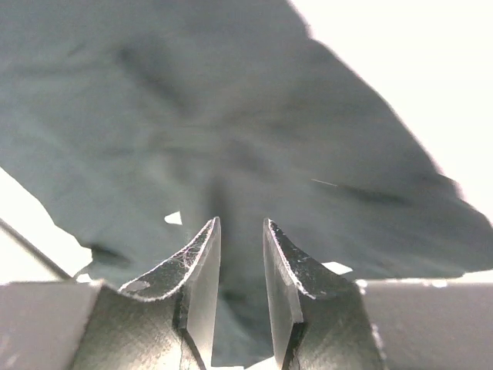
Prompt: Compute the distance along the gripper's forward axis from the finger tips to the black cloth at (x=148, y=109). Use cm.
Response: 13.9 centimeters

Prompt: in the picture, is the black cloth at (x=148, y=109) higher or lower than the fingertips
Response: Higher

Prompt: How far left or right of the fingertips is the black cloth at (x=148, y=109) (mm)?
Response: Left: 81 millimeters

